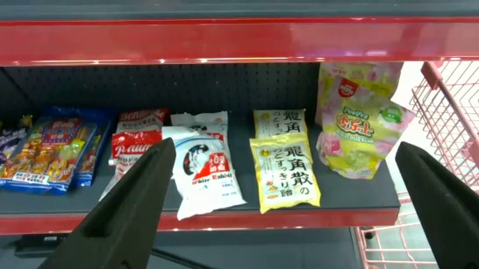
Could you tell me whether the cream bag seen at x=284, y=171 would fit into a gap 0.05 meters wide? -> No.
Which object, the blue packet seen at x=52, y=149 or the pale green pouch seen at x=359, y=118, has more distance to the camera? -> blue packet
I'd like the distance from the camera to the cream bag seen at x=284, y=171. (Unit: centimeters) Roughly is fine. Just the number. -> 62
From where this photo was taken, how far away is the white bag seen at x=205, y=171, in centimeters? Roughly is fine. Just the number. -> 58
